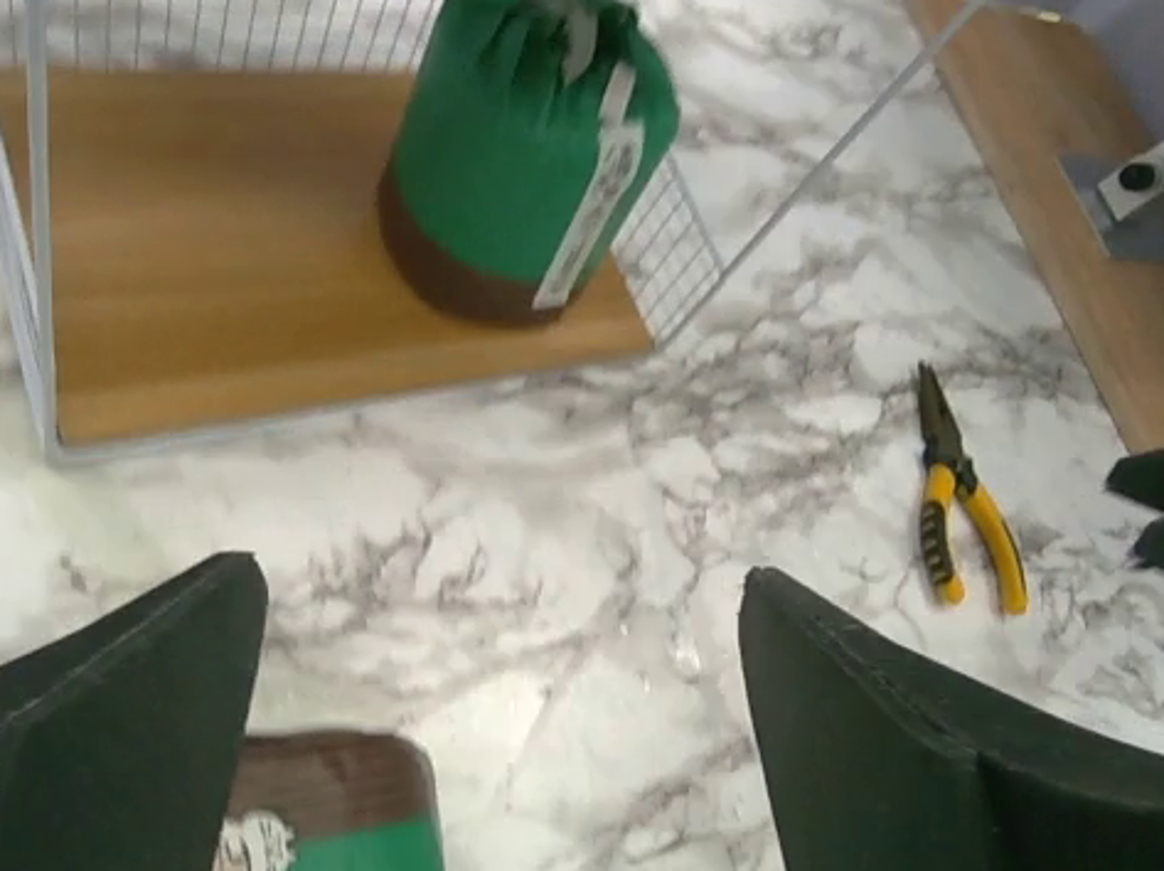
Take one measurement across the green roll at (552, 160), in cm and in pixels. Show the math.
Actual span ≈ 10.8 cm
Edges: (407, 110), (642, 192)
Span in the image = sqrt((642 - 407)^2 + (192 - 110)^2) = 249 px
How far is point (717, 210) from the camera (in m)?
0.598
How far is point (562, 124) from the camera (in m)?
0.376
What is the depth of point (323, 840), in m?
0.263
